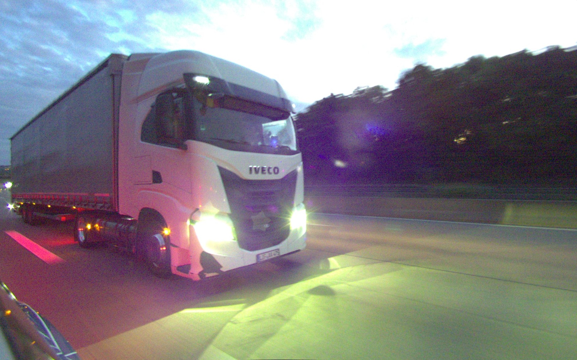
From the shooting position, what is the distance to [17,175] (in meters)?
13.2

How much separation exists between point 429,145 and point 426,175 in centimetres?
371

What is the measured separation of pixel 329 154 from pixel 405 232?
128 ft

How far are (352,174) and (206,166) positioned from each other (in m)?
38.4

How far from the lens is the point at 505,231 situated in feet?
28.4

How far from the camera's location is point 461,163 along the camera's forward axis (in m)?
33.6

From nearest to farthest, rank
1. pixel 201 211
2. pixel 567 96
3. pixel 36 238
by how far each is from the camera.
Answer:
1. pixel 201 211
2. pixel 36 238
3. pixel 567 96

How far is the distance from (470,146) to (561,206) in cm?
2620

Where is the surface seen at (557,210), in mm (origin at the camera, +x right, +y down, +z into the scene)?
(8863, 996, 9717)

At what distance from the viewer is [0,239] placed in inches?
342

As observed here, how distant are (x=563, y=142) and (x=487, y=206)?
97.5 ft

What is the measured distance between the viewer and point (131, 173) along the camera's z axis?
5485mm

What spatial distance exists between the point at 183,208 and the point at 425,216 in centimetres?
998

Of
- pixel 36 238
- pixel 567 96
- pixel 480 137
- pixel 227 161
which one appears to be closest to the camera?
pixel 227 161

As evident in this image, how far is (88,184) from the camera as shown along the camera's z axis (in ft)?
22.2

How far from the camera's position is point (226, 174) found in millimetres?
6840

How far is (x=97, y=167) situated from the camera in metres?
6.36

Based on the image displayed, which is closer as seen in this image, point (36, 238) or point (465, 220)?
point (36, 238)

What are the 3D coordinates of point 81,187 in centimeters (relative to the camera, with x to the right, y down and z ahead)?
(-475, 18, 703)

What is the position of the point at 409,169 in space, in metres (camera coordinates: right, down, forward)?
(15.49, -1.18, 37.13)

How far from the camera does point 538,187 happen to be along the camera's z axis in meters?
28.3

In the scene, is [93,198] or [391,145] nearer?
[93,198]

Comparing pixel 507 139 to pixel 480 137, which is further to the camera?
pixel 480 137
